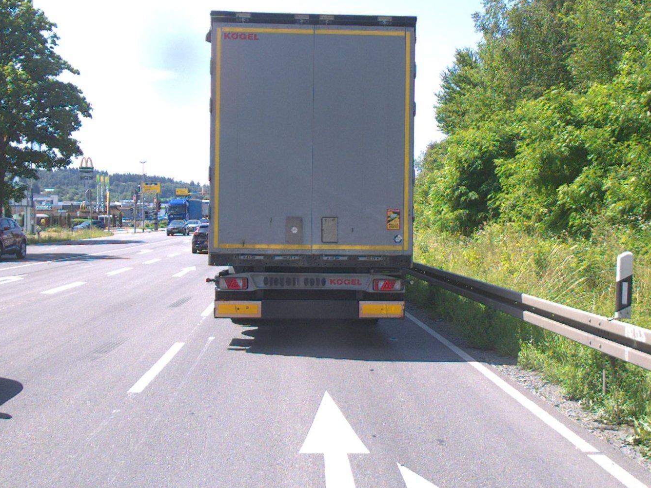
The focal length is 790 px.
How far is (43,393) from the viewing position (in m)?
7.18

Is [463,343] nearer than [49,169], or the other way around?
[463,343]

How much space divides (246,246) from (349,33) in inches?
110

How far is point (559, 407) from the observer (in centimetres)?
676

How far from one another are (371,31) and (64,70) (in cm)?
4848

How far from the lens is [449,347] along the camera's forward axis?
10.1 m

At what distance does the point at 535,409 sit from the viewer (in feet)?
22.3

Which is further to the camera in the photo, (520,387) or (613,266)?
(613,266)

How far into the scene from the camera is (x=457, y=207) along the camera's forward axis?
98.8 feet

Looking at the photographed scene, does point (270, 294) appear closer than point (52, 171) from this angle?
Yes

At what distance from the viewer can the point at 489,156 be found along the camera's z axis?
1129 inches

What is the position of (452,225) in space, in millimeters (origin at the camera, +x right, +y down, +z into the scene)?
(4704, -658, 29072)

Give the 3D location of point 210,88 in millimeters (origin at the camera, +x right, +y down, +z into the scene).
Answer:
(-1406, -1803, 9571)

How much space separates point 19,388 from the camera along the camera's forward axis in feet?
24.2

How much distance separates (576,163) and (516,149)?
514cm

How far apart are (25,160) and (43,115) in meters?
5.03

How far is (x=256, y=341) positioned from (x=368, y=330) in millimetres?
2001

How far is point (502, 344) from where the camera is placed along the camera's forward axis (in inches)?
393

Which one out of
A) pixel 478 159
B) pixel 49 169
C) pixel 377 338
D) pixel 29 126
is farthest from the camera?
pixel 49 169

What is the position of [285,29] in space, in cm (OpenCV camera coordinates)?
(-49, -249, 958)

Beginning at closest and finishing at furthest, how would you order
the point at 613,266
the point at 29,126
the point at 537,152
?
the point at 613,266 < the point at 537,152 < the point at 29,126

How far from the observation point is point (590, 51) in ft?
77.9

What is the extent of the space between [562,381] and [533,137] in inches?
589
